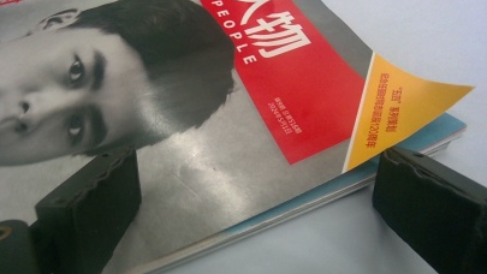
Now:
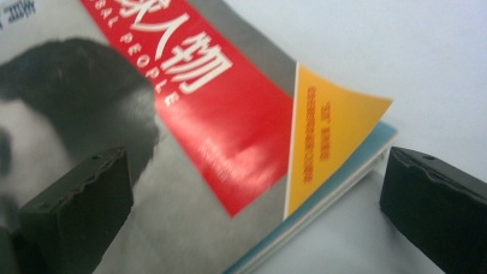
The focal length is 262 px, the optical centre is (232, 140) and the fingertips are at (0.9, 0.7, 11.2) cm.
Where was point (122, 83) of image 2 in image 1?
[207, 38]
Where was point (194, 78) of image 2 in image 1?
[273, 47]
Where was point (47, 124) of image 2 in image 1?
[137, 57]
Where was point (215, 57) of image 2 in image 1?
[296, 33]
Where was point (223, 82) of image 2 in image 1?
[299, 55]
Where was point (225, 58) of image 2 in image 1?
[305, 36]
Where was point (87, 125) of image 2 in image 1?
[171, 63]
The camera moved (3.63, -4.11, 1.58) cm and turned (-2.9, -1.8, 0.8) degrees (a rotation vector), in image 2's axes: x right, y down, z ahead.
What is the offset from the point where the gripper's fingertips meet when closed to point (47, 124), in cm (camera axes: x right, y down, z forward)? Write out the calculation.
In image 1: (137, 57)
Lens distortion: small
With the camera's turn undone = (137, 57) rotated by (2.9, 1.8, -0.8) degrees = (143, 44)
Shift in x = 143 − 47 = 96 px
Pixels from centre = 143 − 232 = -89 px
Depth = (focal length × move right − pixels from centre × move ahead) ÷ shift = (262 × 3.63 − (-89) × 1.58) ÷ 96 = (951.06 − (-140.62)) ÷ 96 = 1091.68 ÷ 96 = 11.4 cm
Right of the camera = (x − centre x) × depth ÷ focal length = (47 − 232) × 11.4 ÷ 262 = -8.0 cm
Down from the camera = (y − centre y) × depth ÷ focal length = (124 − 140) × 11.4 ÷ 262 = -0.7 cm
From the fingertips = (right, down, depth) − fingertips = (-8.0, -0.7, 11.4) − (0.9, 0.7, 11.2) = (-8.9, -1.4, 0.2) cm
Between the fingers? no
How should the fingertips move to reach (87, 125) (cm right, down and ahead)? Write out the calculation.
In image 1: (171, 63)
Lens distortion: small
With the camera's turn undone = (171, 63) rotated by (2.9, 1.8, -0.8) degrees = (178, 50)
Shift in x = 178 − 87 = 91 px
Pixels from centre = 178 − 232 = -54 px
Depth = (focal length × move right − pixels from centre × move ahead) ÷ shift = (262 × 3.63 − (-54) × 1.58) ÷ 91 = (951.06 − (-85.32)) ÷ 91 = 1036.38 ÷ 91 = 11.4 cm
Right of the camera = (x − centre x) × depth ÷ focal length = (87 − 232) × 11.4 ÷ 262 = -6.3 cm
Down from the camera = (y − centre y) × depth ÷ focal length = (125 − 140) × 11.4 ÷ 262 = -0.7 cm
From the fingertips = (right, down, depth) − fingertips = (-6.3, -0.7, 11.4) − (0.9, 0.7, 11.2) = (-7.2, -1.4, 0.2) cm
Between the fingers? no
